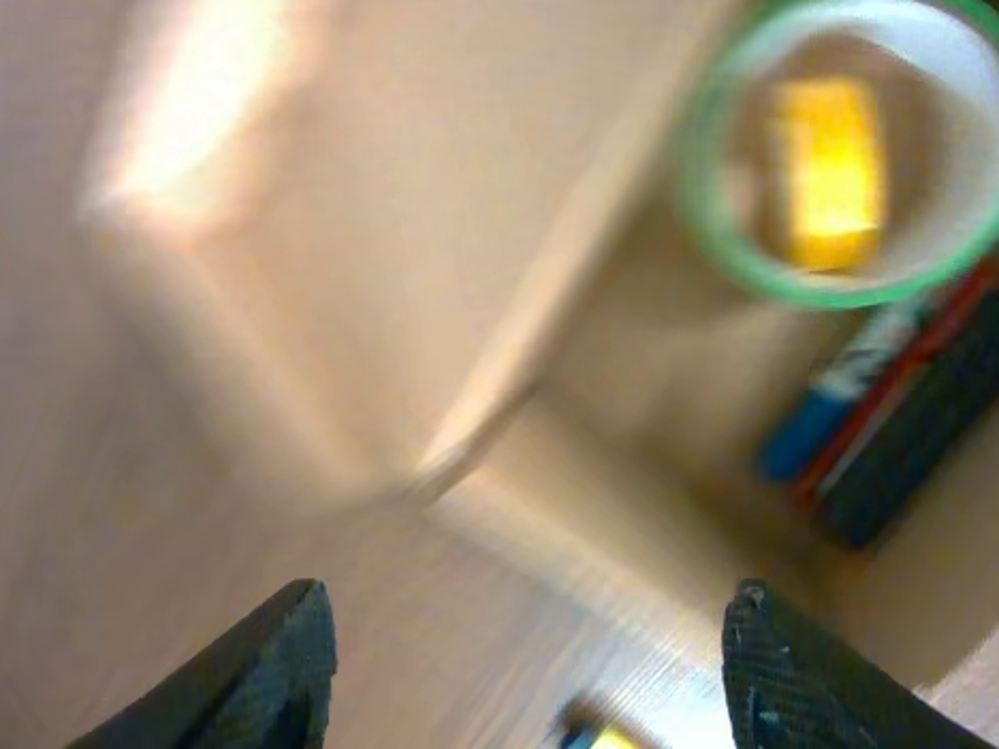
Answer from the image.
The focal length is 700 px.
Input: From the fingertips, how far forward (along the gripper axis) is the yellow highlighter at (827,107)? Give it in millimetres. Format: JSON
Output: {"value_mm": 144}
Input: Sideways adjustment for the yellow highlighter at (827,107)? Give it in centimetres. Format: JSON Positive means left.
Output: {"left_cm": -8.5}
